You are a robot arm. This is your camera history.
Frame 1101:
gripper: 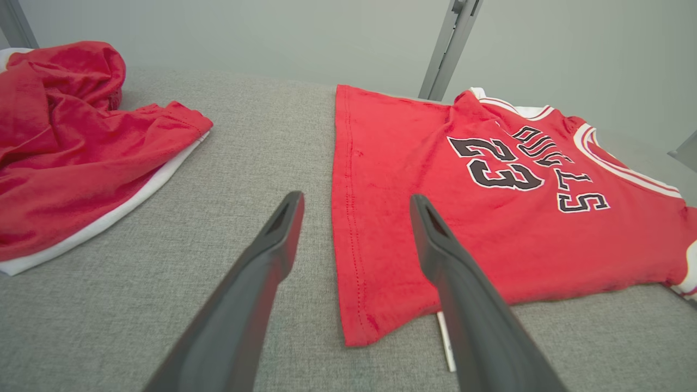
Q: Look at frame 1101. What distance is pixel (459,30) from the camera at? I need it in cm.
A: 62.7 cm.
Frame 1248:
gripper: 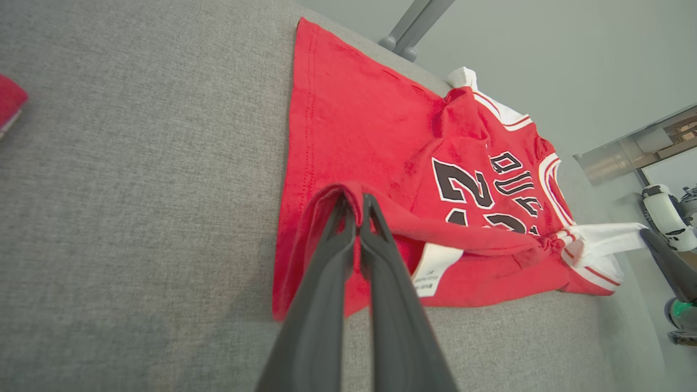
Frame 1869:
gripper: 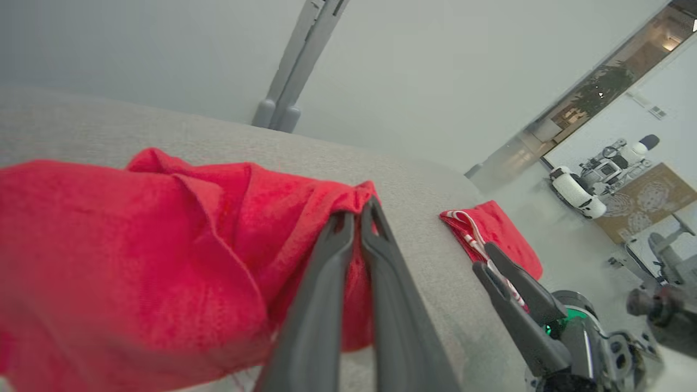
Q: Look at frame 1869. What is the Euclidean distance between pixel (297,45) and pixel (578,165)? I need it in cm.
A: 379.9 cm.
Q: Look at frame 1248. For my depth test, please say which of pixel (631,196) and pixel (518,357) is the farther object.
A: Pixel (631,196).
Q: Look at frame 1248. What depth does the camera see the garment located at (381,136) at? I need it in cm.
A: 21.3 cm.
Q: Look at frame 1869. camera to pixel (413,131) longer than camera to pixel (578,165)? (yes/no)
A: No.
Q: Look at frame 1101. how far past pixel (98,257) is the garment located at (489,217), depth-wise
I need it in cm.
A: 7.0 cm.
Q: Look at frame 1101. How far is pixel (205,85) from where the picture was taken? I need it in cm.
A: 32.6 cm.
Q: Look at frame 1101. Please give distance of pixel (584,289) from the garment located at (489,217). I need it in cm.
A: 7.9 cm.
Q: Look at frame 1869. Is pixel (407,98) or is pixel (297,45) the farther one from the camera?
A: Pixel (407,98).
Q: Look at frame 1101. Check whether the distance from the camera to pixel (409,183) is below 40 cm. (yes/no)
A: Yes.
